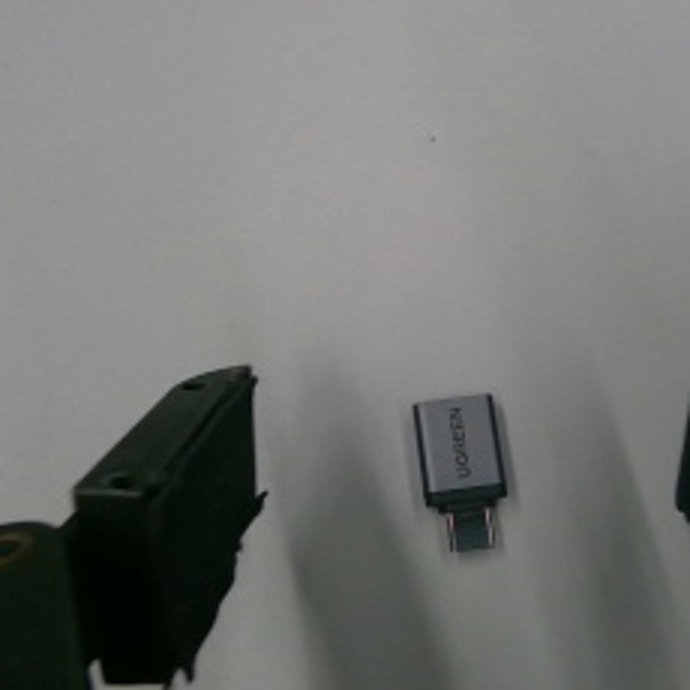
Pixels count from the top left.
The span of the small grey USB adapter from edge to edge is 13 millimeters.
The small grey USB adapter lies at roughly 115 millimeters from the camera.
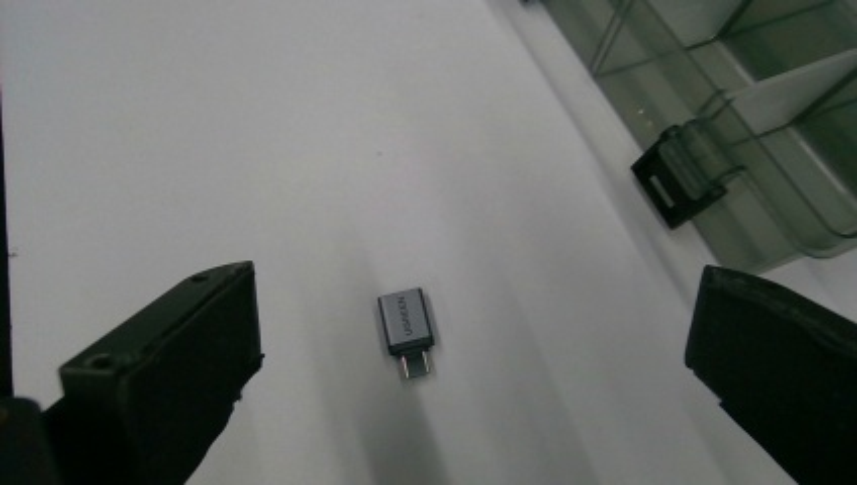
The small grey USB adapter lies at roughly 135 millimeters from the camera.
